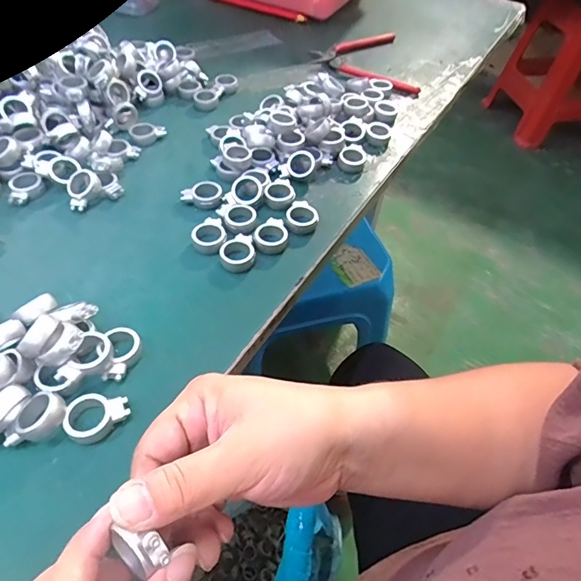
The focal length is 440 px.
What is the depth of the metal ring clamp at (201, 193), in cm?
36.9
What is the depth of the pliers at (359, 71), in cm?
54.2
